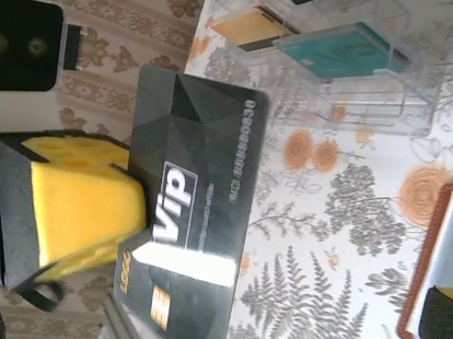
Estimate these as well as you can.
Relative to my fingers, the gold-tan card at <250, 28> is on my right.
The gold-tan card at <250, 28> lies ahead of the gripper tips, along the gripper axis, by 0.323 metres.
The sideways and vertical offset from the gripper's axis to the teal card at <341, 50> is 0.096 metres to the right and 0.007 metres up.
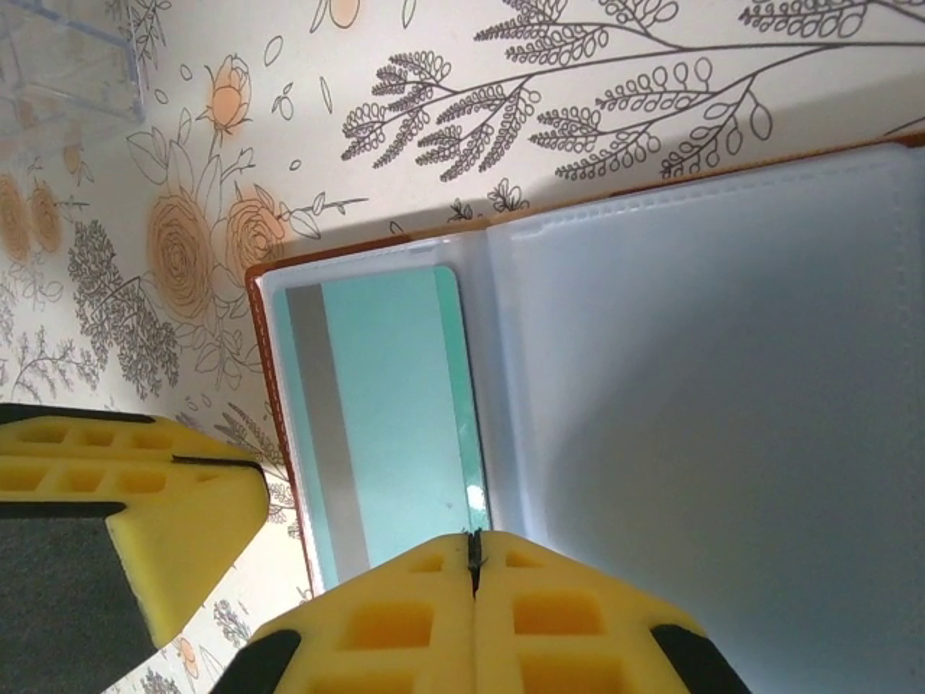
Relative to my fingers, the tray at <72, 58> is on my left.
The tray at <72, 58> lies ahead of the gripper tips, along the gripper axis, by 0.147 metres.
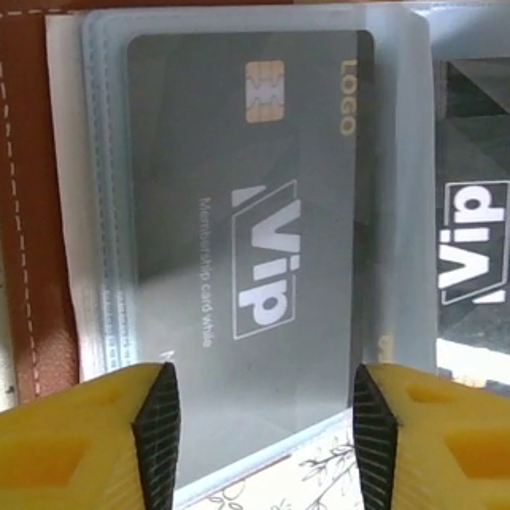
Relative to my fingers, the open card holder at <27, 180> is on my left.
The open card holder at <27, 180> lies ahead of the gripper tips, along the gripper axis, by 0.018 metres.
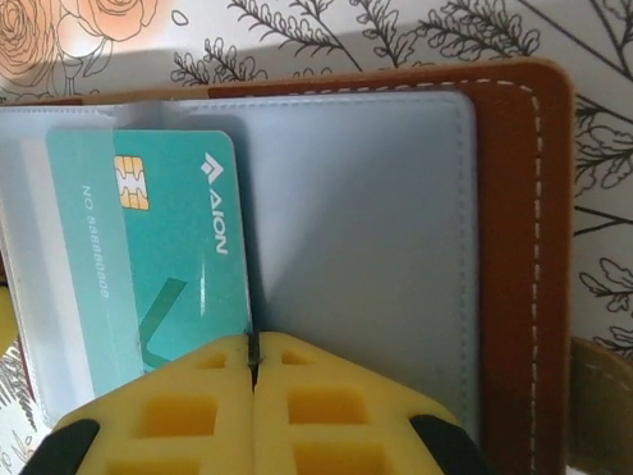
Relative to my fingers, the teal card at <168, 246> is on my left.
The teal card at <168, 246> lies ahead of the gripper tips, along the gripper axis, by 0.014 metres.
